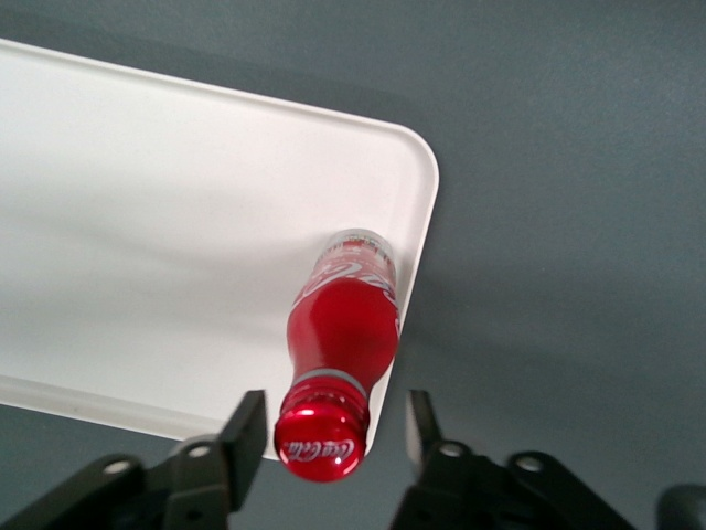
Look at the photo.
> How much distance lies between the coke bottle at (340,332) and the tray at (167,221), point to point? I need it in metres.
0.192
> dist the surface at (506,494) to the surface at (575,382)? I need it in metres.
0.269
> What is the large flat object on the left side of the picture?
A white tray
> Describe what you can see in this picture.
A red Coca-Cola bottle stands near the corner of a shallow white tray with rounded corners, which rests on a plain grey surface. The black fingers of a gripper reach in from the bottom edge on either side of the bottle.
